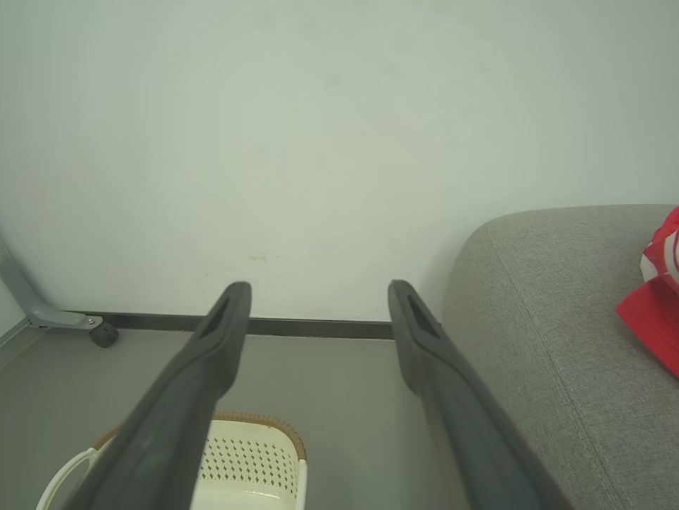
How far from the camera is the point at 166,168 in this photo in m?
0.628

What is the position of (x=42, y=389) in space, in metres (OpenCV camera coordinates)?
(-0.653, 0.294, 0.711)

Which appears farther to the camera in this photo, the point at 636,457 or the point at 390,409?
the point at 390,409

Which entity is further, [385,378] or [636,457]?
[385,378]

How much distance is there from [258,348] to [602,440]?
656mm

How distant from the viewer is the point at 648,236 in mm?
359

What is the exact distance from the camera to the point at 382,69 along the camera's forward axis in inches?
19.58

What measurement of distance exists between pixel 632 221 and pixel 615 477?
0.317m

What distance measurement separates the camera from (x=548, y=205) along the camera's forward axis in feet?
1.794

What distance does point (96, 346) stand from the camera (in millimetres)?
817

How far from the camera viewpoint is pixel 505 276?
39.0 centimetres

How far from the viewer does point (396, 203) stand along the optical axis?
0.594m

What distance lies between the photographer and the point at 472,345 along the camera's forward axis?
0.402 metres

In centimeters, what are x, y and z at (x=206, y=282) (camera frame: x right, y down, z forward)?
(-28.9, 5.9, 74.8)

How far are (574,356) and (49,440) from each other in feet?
2.776

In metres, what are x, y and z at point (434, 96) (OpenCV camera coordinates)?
(0.132, -0.221, 0.503)

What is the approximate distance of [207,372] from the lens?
0.077 metres

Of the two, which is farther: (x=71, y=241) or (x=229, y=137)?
(x=71, y=241)

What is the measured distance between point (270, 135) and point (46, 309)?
73.4 centimetres

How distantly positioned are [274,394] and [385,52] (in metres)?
0.599

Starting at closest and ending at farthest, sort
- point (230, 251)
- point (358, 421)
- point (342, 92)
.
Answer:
point (342, 92)
point (358, 421)
point (230, 251)

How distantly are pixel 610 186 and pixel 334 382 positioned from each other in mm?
559

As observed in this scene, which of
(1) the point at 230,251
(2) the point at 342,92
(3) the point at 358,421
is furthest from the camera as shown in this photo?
(1) the point at 230,251
